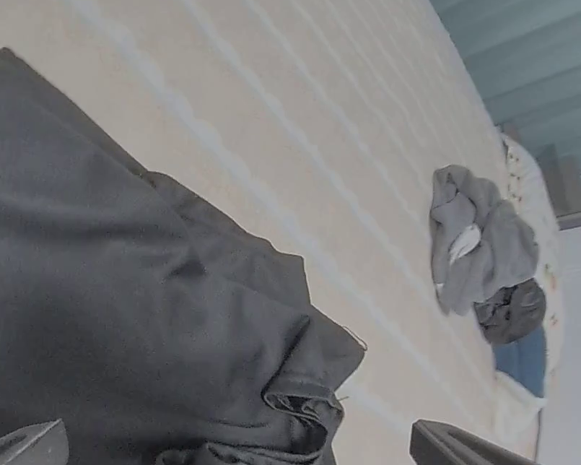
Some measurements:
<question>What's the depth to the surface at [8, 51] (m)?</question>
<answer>0.142 m</answer>
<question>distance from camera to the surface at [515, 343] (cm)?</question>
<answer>63.0 cm</answer>
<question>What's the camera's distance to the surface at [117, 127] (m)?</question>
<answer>0.185 m</answer>
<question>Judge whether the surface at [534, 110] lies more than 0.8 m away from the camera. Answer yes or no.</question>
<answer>Yes</answer>
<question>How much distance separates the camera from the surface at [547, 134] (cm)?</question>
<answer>150.5 cm</answer>
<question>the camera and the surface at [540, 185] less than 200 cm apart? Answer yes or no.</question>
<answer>Yes</answer>
